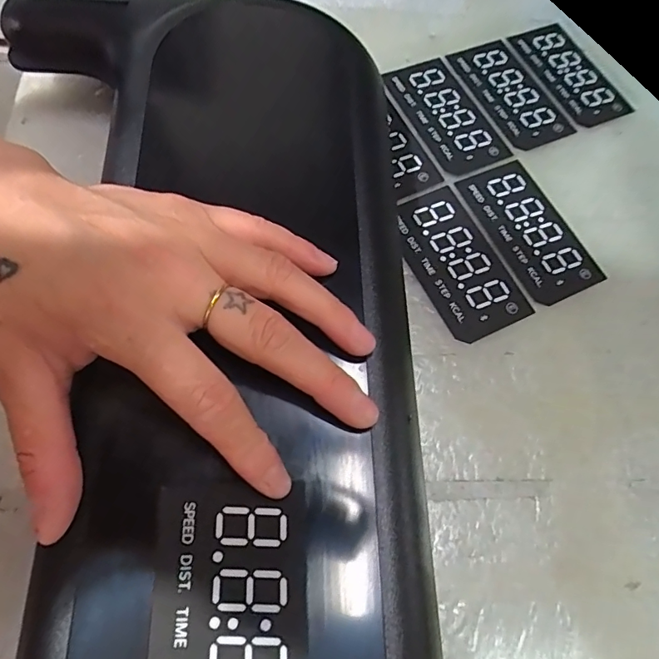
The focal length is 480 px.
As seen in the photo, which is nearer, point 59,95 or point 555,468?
point 555,468

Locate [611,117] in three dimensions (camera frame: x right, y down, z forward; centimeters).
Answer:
(19.7, -14.8, 33.6)

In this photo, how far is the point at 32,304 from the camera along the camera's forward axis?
152mm

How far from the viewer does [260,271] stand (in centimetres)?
17.1

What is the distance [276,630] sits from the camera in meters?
0.154

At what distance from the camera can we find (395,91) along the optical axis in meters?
0.318

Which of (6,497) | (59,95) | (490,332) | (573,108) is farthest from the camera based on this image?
(573,108)

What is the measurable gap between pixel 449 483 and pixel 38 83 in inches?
12.90

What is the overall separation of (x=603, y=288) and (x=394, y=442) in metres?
0.176

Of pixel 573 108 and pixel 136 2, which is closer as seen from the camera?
pixel 136 2

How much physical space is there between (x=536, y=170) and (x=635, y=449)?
0.173m

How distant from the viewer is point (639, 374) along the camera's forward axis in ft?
0.848

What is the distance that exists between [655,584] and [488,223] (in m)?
0.197

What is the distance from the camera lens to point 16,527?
20.0 centimetres

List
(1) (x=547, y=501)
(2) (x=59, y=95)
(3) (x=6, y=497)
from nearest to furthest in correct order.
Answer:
1. (3) (x=6, y=497)
2. (1) (x=547, y=501)
3. (2) (x=59, y=95)

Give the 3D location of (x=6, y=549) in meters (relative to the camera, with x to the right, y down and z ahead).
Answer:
(-0.132, 0.090, 0.197)

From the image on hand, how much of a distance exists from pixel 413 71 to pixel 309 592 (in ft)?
1.049

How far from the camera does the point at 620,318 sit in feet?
0.886

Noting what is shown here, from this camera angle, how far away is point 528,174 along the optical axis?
300 mm

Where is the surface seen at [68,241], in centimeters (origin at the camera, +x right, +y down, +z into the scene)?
(-8.5, -2.9, 15.7)

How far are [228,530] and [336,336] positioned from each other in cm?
7.7

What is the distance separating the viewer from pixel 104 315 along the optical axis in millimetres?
148

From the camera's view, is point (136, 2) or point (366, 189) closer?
point (366, 189)
